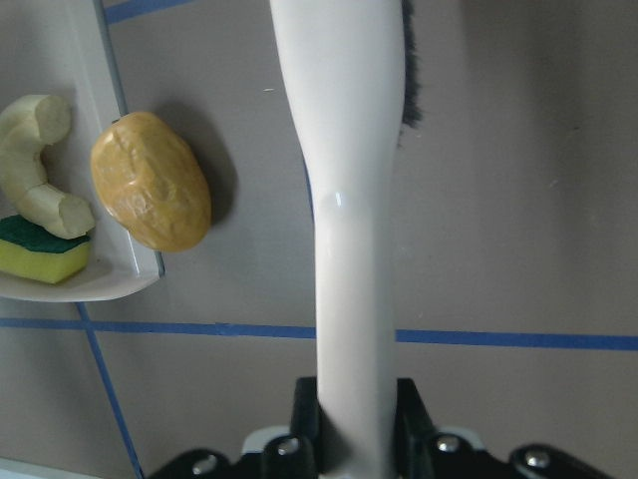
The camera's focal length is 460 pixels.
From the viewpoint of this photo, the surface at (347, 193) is 13.2 cm away.
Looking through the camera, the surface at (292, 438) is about 11.6 cm away.
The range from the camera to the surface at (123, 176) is 27.6 cm.
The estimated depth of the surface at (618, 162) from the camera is 24.2 cm.
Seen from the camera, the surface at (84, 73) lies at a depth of 32.9 cm.
